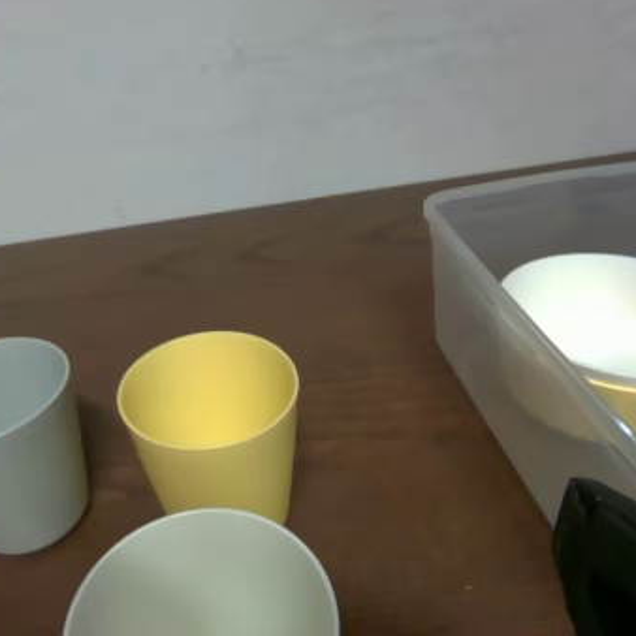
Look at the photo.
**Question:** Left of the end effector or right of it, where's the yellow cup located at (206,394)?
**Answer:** Left

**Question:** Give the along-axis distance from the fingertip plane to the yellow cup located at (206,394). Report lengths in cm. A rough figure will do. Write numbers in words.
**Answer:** Eighteen centimetres

